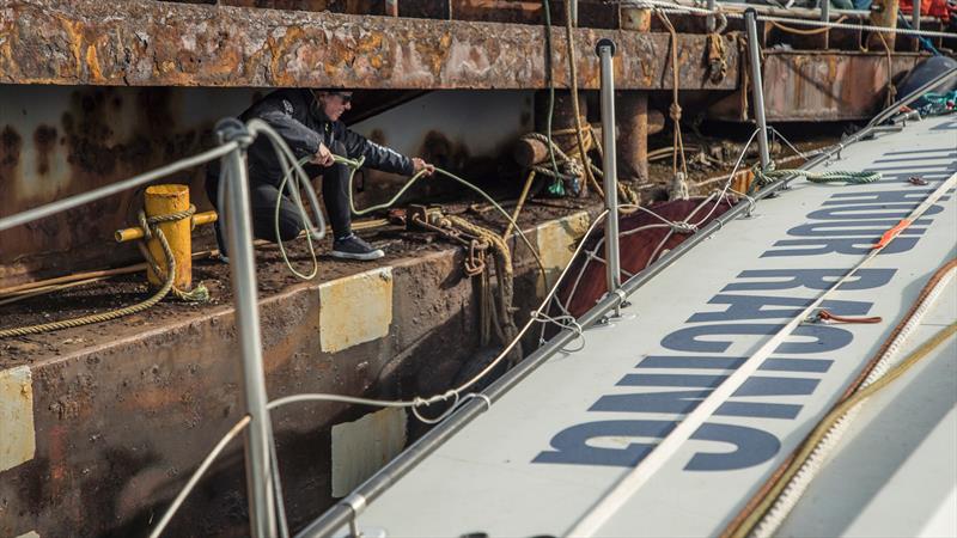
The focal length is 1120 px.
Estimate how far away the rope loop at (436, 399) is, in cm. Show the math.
Opposite edges: (411, 412), (465, 399)
True span: about 15.5 cm
Span in the image = sqrt((465 - 411)^2 + (412 - 399)^2) = 56 px
Distance from the camera = focal length * true span / span in the image = 1120 * 15.5 / 56 = 310.0 cm
